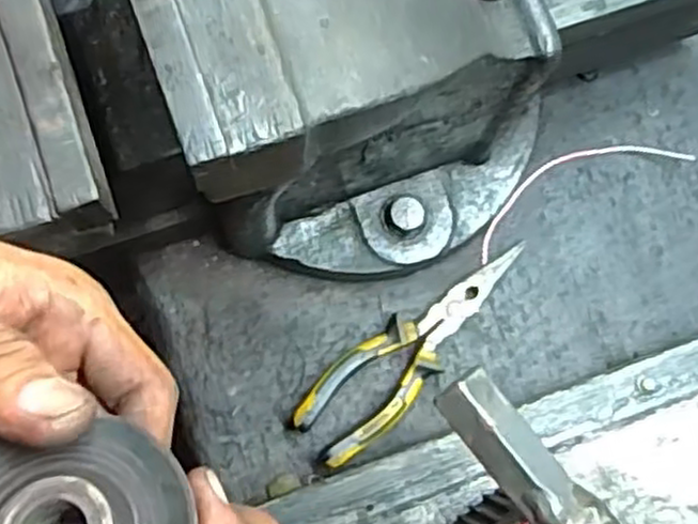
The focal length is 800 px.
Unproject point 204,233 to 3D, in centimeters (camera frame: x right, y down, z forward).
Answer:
(-10.0, -2.0, 54.9)

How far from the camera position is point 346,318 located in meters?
0.549

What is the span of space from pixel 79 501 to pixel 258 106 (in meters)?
0.151

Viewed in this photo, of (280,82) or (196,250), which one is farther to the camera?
(196,250)

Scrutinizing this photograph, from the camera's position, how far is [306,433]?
537 mm

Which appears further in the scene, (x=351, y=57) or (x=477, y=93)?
(x=477, y=93)

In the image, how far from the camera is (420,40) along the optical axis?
1.078 feet

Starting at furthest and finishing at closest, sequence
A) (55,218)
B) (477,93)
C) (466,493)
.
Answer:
(466,493) > (477,93) > (55,218)

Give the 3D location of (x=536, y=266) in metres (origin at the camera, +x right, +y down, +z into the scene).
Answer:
(0.131, 0.003, 0.565)

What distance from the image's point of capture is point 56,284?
249 millimetres

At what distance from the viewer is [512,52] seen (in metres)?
0.386

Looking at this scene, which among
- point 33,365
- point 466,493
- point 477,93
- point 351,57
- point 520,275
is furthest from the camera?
point 520,275

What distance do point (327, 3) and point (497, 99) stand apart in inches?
5.92

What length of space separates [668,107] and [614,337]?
0.175m

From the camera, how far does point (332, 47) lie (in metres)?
0.306

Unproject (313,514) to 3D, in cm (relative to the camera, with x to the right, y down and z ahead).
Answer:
(-2.2, 15.8, 50.1)

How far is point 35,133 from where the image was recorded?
278 millimetres

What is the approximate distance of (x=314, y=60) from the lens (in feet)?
0.990

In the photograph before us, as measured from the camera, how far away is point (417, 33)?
329 millimetres

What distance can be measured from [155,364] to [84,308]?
2.9 cm

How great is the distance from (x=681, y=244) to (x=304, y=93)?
0.381 m

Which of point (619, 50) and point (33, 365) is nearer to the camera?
point (33, 365)
